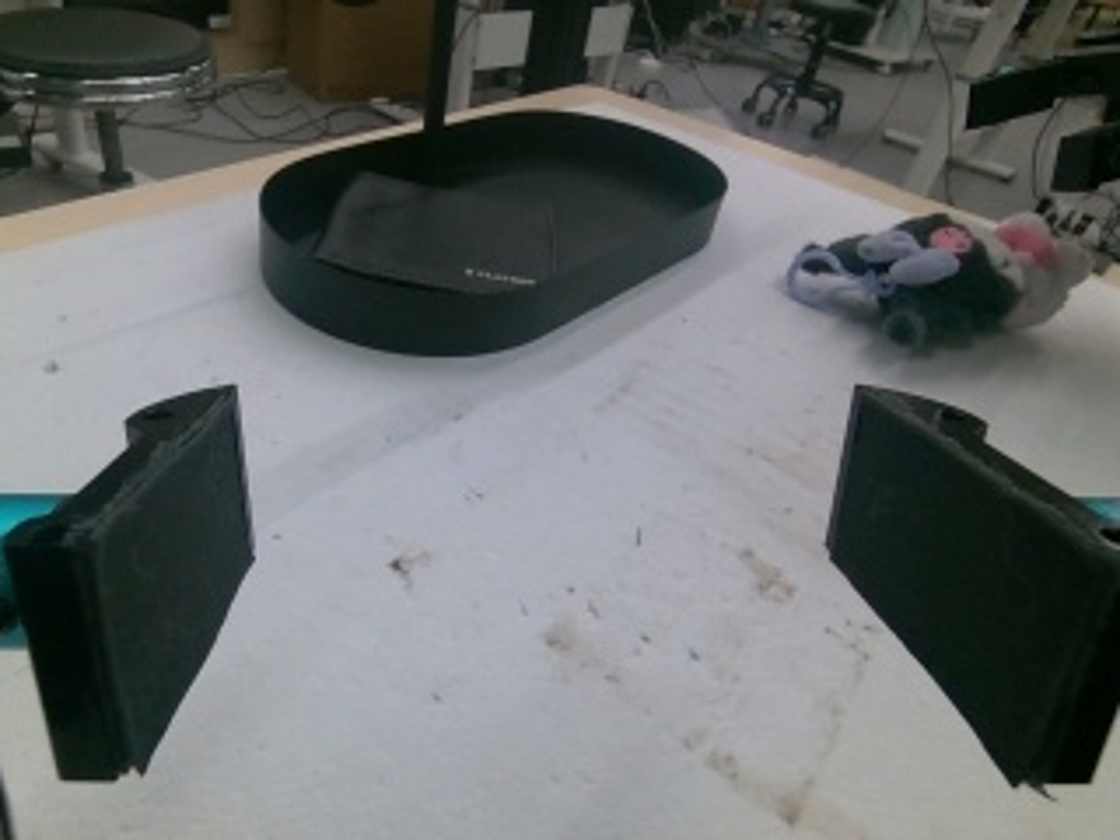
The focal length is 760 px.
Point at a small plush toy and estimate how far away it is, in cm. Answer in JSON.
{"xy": [960, 278], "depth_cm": 35.1}
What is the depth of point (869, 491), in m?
0.098
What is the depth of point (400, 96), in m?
2.679
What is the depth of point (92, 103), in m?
0.962
